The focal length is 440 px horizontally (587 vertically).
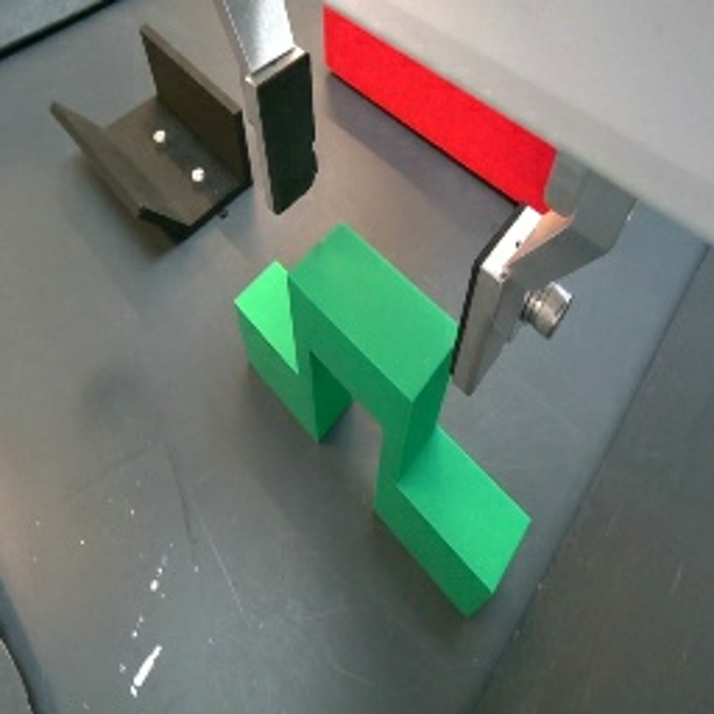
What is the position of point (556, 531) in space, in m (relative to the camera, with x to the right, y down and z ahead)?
(0.108, 0.068, 0.225)

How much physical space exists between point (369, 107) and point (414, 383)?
0.283 m

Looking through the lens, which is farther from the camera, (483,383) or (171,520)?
(483,383)

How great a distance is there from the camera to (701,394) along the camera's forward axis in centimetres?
22.0

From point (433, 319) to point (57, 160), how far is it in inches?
13.40

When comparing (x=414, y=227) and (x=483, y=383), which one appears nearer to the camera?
(x=483, y=383)

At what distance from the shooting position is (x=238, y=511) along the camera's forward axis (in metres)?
0.228

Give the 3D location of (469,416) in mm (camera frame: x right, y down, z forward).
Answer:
(70, 26, 252)

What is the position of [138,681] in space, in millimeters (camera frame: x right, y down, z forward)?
(-96, 111, 196)

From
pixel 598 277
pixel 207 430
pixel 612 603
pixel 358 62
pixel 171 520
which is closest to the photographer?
pixel 612 603

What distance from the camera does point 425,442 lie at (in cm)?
19.3

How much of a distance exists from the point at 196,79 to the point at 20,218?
0.497 ft

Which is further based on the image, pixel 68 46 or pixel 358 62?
pixel 68 46

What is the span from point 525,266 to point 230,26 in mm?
103

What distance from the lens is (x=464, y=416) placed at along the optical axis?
0.827ft

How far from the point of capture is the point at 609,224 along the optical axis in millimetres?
87

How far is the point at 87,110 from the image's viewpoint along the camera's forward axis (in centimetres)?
37.1

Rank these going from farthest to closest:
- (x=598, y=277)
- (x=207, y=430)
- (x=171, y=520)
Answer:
(x=598, y=277), (x=207, y=430), (x=171, y=520)

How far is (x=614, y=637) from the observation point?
17.0 centimetres

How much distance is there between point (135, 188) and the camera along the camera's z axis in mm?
288

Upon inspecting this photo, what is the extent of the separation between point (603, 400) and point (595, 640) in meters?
0.118

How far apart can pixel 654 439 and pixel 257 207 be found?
0.271 metres

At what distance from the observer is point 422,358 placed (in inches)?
5.90
